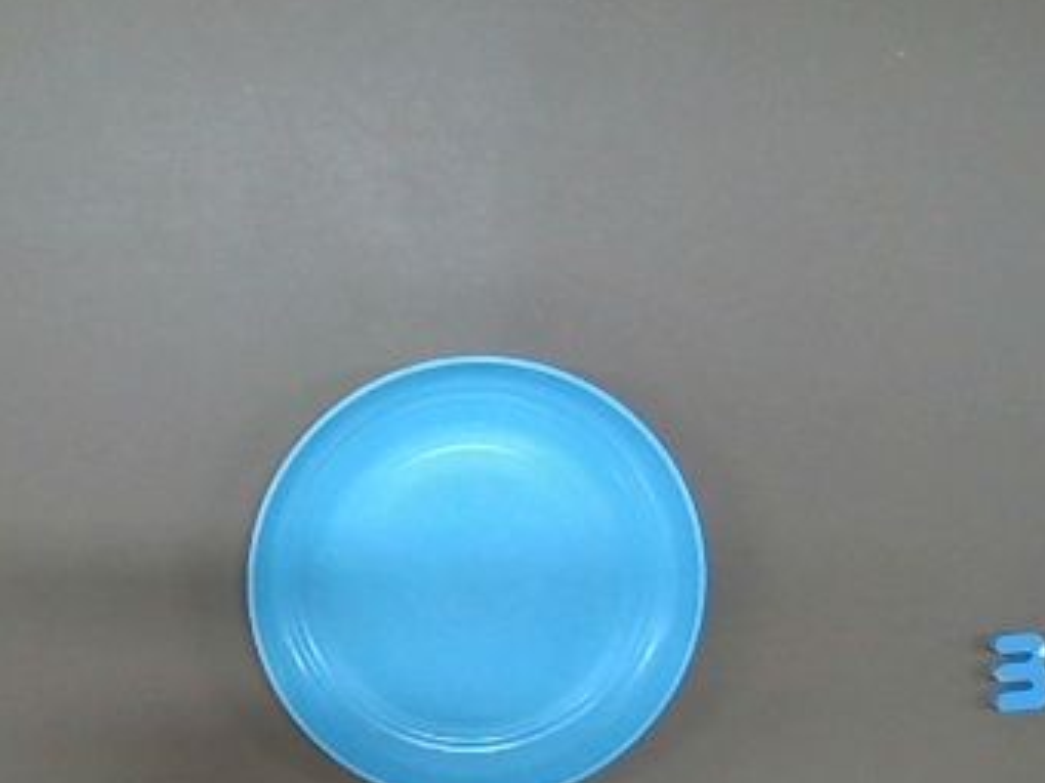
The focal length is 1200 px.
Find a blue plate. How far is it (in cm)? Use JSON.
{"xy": [477, 554], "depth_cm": 53.2}
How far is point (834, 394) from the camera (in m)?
0.534
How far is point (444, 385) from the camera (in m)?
0.516
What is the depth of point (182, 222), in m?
0.517
